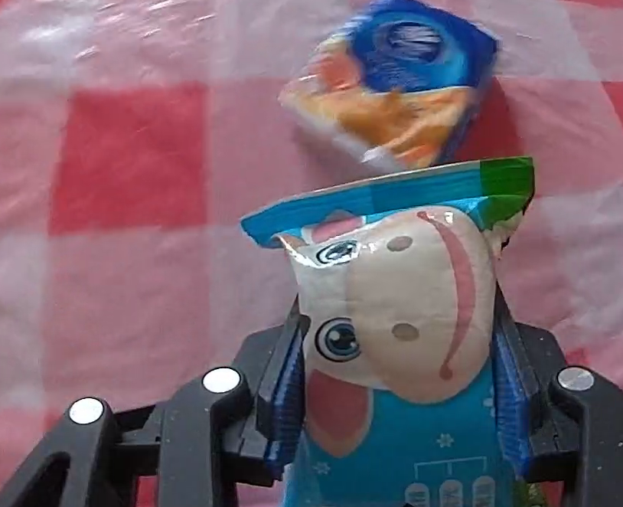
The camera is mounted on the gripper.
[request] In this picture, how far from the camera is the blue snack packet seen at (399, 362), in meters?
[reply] Maybe 0.097 meters.
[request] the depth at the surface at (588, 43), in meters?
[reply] Looks like 0.184 meters.
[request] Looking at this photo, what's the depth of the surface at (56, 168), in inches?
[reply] The depth is 5.7 inches.
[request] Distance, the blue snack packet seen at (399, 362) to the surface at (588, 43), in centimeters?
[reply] I get 19.2 centimeters.
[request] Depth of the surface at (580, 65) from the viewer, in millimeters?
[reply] Around 178 millimeters.
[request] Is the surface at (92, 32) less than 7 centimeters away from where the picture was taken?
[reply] no
